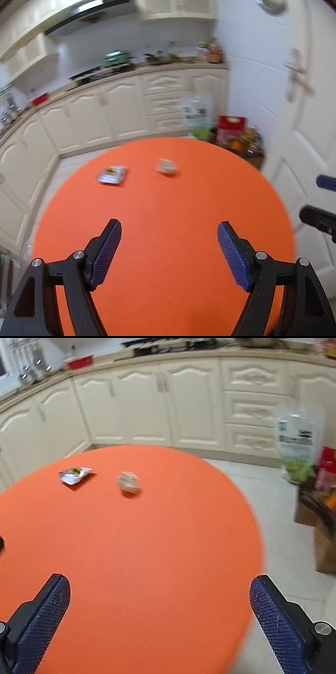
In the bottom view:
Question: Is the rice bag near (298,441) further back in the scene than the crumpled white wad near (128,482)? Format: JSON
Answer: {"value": true}

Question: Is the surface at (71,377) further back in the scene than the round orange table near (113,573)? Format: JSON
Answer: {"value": true}

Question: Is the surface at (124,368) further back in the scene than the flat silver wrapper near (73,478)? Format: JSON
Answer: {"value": true}

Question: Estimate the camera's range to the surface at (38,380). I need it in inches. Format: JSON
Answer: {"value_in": 72.7}

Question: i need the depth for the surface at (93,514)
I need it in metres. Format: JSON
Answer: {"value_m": 0.364}

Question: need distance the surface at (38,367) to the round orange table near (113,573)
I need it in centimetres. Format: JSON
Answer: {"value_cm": 241.9}

